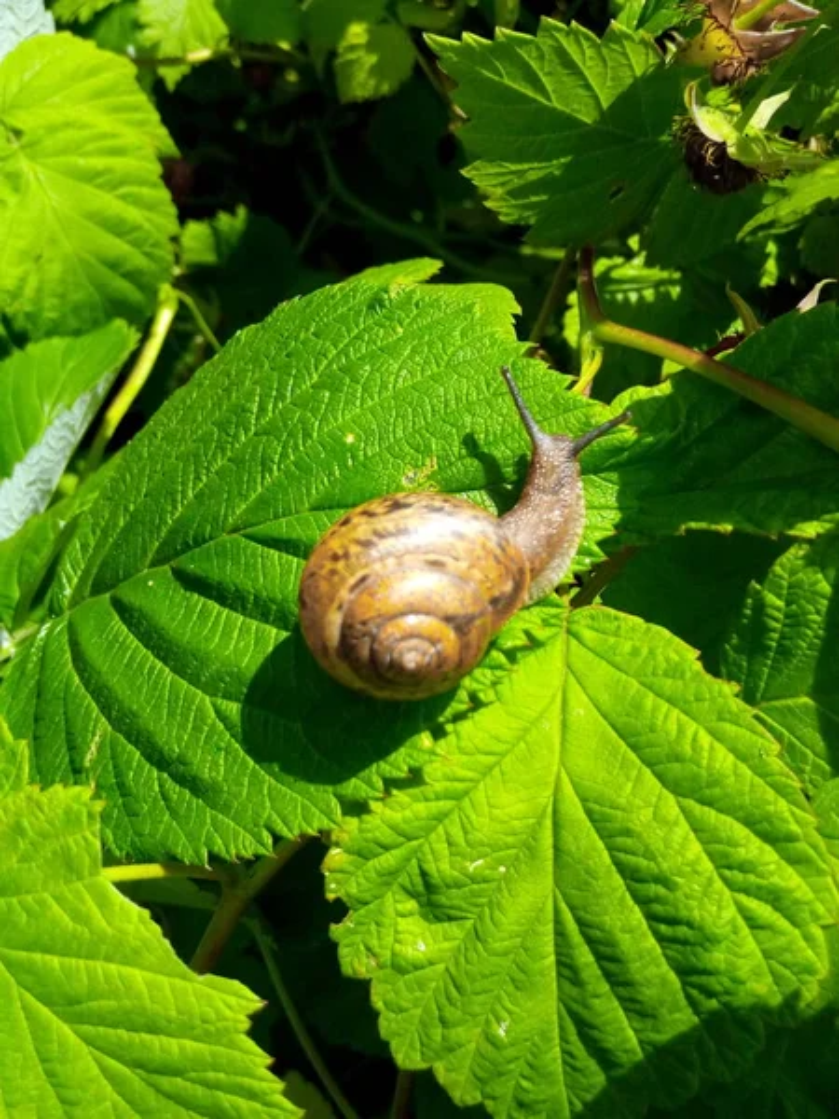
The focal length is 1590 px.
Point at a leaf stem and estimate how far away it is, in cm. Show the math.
Position in the image: (135, 377)
Opposite edges: (84, 476), (176, 293)
Span in pixels = sqrt((176 - 84)^2 + (476 - 293)^2) = 205 px
Physical span ≈ 2.5 cm
Distance from the camera = focal length * physical span / span in pixels = 1590 * 2.5 / 205 = 19.4 cm
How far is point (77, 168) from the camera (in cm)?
19.0
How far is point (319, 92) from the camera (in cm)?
22.3
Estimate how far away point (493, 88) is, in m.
0.160
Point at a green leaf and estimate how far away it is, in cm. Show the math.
Position in the image: (565, 125)
Opposite edges: (431, 38), (659, 191)
Span in pixels = sqrt((659 - 431)^2 + (191 - 38)^2) = 275 px
Physical span ≈ 2.8 cm
Distance from the camera = focal length * physical span / span in pixels = 1590 * 2.8 / 275 = 16.2 cm
